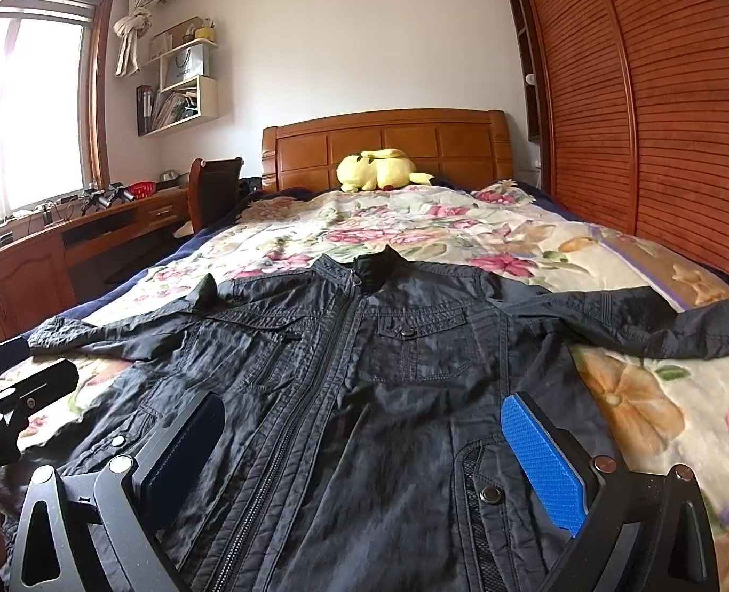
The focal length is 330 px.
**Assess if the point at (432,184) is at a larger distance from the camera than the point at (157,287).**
yes

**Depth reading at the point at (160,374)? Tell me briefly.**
Roughly 12.0 inches from the viewpoint.

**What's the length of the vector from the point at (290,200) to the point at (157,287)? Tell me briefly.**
My estimate is 39.9 inches.

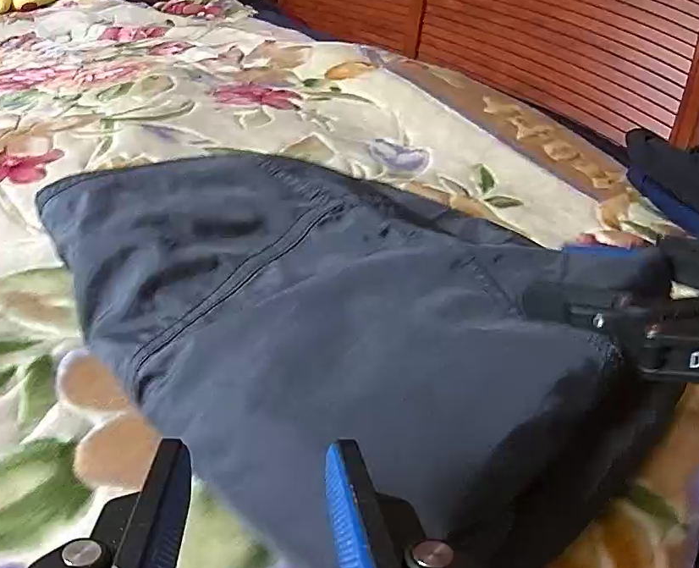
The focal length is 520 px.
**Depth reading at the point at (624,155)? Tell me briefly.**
Roughly 28.3 inches from the viewpoint.

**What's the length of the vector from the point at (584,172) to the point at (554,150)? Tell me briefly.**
My estimate is 2.1 inches.

